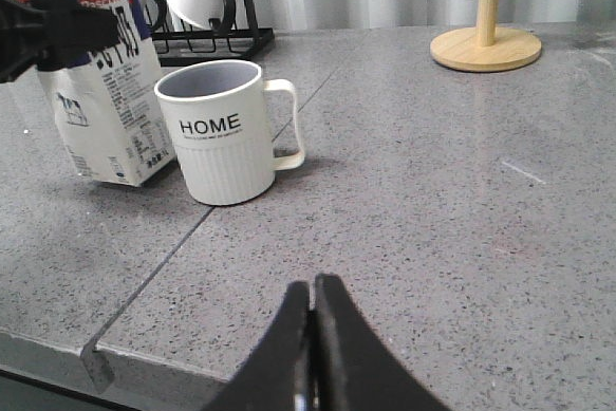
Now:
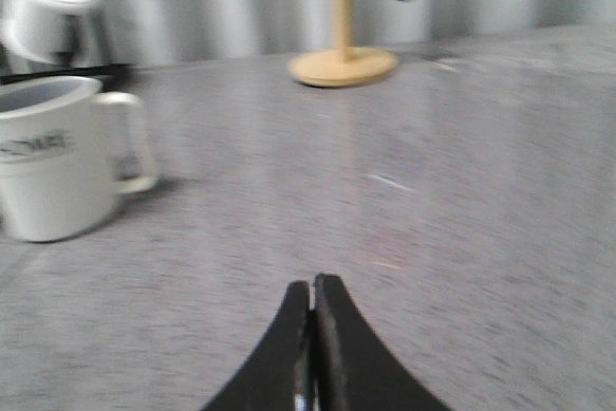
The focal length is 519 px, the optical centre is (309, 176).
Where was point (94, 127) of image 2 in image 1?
[261, 112]
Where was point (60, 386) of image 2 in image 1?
[239, 337]
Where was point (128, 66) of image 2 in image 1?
[270, 30]
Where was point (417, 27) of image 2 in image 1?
[568, 6]
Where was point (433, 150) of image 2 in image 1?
[577, 156]
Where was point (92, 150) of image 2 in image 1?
[258, 132]
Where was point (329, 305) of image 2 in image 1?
on the gripper
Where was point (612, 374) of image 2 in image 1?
out of view
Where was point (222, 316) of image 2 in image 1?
[368, 299]
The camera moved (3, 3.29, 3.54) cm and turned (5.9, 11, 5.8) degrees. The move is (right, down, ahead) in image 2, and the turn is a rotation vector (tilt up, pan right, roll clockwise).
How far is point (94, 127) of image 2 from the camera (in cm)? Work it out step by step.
In image 1: (261, 112)
Lens distortion: small
Without the rotation = (261, 112) rotated by (-5.9, -11, -5.8) degrees = (154, 175)
Parallax in x = 154 − 94 = 60 px
Pixels from centre = 154 − 309 = -155 px
Depth = (focal length × move right − pixels from centre × move ahead) ÷ parallax = (519 × 3 − (-155) × 3.54) ÷ 60 = (1557 − (-548.7)) ÷ 60 = 2105.7 ÷ 60 = 35.1 cm
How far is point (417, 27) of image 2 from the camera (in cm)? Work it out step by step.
In image 1: (568, 6)
Lens distortion: small
Without the rotation = (568, 6) rotated by (-5.9, -11, -5.8) degrees = (434, 55)
Parallax in y = 55 − 27 = 28 px
Pixels from centre = 55 − 176 = -121 px
Depth = (focal length × move down − pixels from centre × move ahead) ÷ parallax = (519 × 3.29 − (-121) × 3.54) ÷ 28 = (1707.51 − (-428.34)) ÷ 28 = 2135.85 ÷ 28 = 76.3 cm
